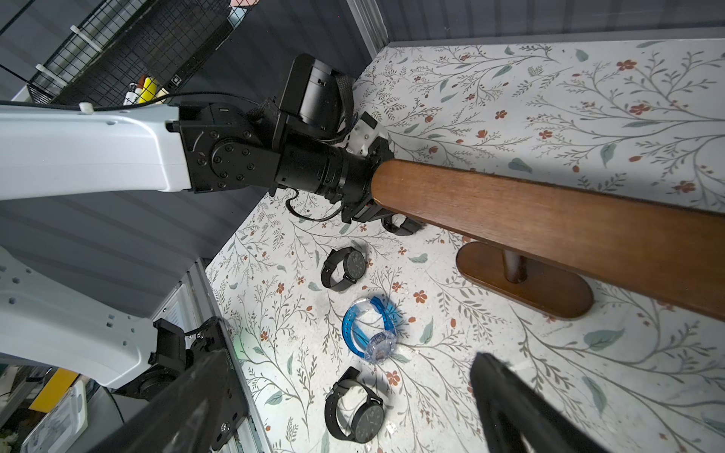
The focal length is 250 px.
For alignment with the blue watch @ (371, 325), would you move the gripper left or right? Tell me briefly.
=> Right, judging by the image.
What's the forward offset of the loose black watch @ (345, 268) from the fingertips along the tool axis (cm)? Answer in a sentence.
=> That'd be 24 centimeters.
What depth does the camera see the blue watch @ (371, 325) at (cm)? Tell me briefly.
=> Estimated at 35 centimeters.
Operator check: the loose black watch @ (345, 268) left or right of TCP? Tell me briefly.
=> The loose black watch @ (345, 268)? left.
